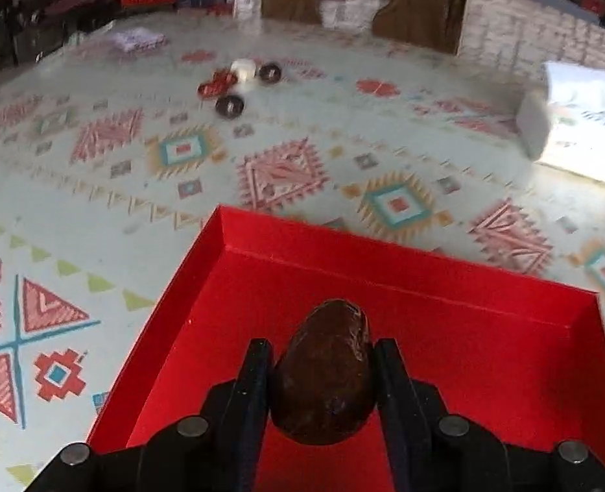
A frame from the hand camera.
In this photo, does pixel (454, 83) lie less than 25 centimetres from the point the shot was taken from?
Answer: No.
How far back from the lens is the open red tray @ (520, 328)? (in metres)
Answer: Approx. 0.209 metres.
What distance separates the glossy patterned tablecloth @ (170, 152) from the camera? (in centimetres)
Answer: Approx. 31.7 centimetres.
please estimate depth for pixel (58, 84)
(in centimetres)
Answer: Approx. 43.2 centimetres.
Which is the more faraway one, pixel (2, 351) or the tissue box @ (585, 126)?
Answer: The tissue box @ (585, 126).
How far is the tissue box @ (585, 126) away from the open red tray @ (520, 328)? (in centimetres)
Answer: Approx. 24.1 centimetres.
